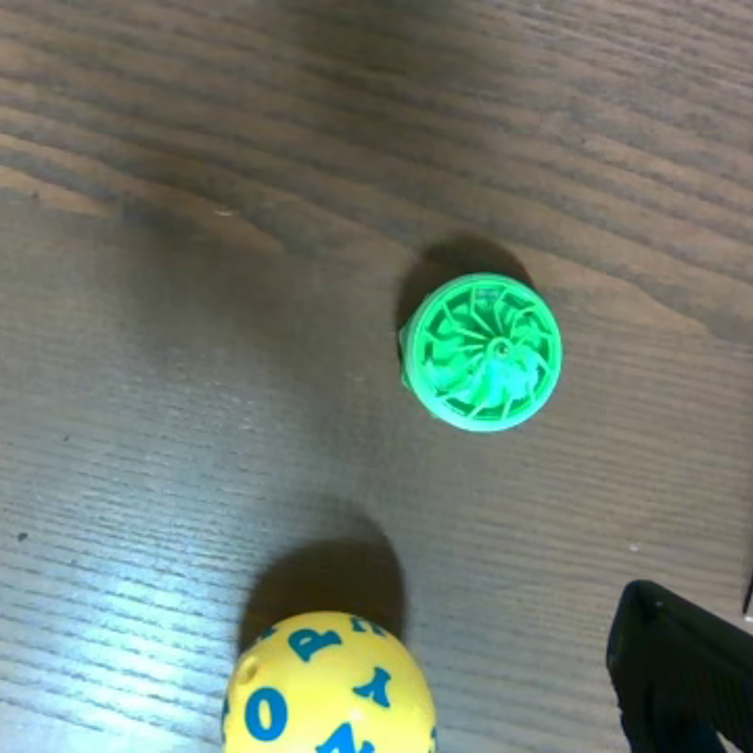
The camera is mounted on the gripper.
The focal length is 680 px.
**If the green round toy shifted slightly left in the frame, would the horizontal distance between the green round toy and the yellow ball shrink?**
yes

**Treated as a south-up map, would the green round toy lie to the south of the yellow ball?**
yes

**After a quarter turn counterclockwise, is the yellow ball below or above the green round toy?**
below

